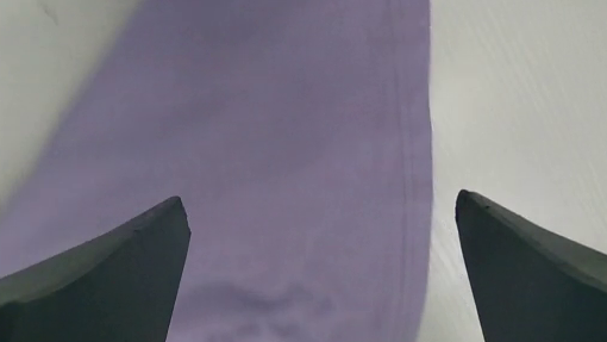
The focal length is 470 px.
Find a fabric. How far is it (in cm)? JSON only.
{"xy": [260, 93], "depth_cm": 27.5}
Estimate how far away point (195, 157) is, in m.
0.284
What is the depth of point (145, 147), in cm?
27.9
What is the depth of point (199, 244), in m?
0.305
